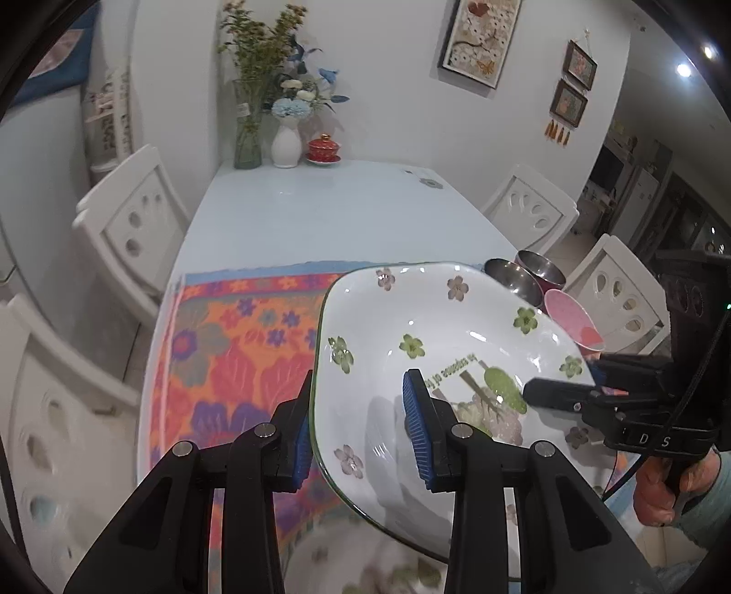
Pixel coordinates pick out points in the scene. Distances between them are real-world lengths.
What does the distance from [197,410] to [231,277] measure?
0.698ft

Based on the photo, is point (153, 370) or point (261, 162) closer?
point (153, 370)

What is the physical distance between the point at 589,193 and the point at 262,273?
15.196 feet

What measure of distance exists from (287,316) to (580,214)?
4645mm

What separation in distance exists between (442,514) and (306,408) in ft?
0.260

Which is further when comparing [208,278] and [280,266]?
[280,266]

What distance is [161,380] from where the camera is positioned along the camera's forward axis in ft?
0.826

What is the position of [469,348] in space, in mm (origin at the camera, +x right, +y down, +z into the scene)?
(67, 27, 166)

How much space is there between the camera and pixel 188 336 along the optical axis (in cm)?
30.1

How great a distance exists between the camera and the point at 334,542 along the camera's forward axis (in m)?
0.181

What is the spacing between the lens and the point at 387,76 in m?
0.690

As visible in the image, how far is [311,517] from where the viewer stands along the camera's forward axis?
0.196 m

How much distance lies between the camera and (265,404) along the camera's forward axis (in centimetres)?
26.7

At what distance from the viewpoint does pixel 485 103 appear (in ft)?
2.638

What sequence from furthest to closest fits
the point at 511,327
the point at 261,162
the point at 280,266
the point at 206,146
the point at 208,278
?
1. the point at 261,162
2. the point at 206,146
3. the point at 280,266
4. the point at 208,278
5. the point at 511,327

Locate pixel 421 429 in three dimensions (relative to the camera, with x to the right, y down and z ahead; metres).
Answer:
(0.019, 0.040, 0.083)

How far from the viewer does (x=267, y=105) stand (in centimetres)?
63.0
